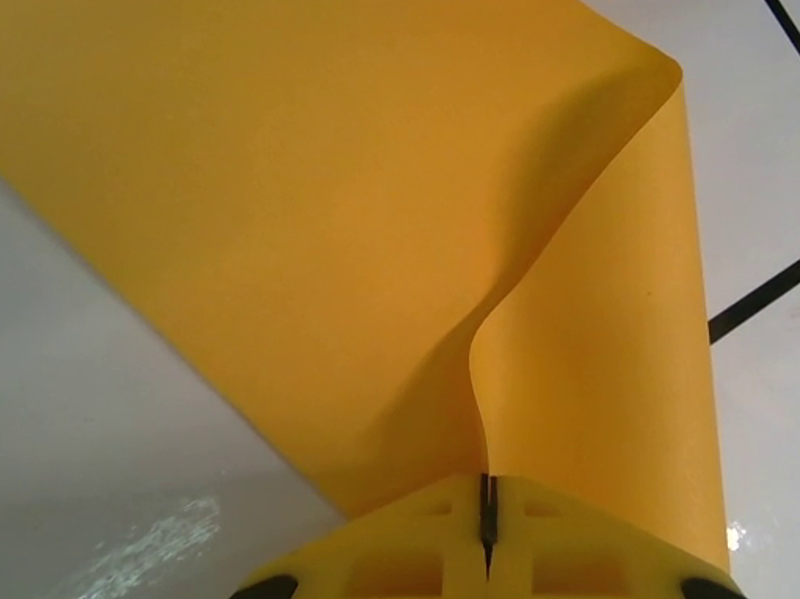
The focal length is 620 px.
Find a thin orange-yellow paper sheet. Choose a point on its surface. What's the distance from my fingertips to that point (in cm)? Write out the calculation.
Where the fingertips would meet: pixel (489, 508), depth: about 9.4 cm
Thin orange-yellow paper sheet: pixel (377, 173), depth: about 10.5 cm
Forward = object depth - fingertip depth = 10.5 - 9.4 = 1.1 cm
Right of the fingertips: about -1.9 cm
Down from the fingertips: about -5.3 cm
Straight-line distance = sqrt(forward^2 + right^2 + down^2) = sqrt(1.1^2 + (-1.9)^2 + (-5.3)^2) = 5.7 cm
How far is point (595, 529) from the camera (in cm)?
7.4
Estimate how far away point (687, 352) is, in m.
0.106
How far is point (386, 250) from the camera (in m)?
0.103
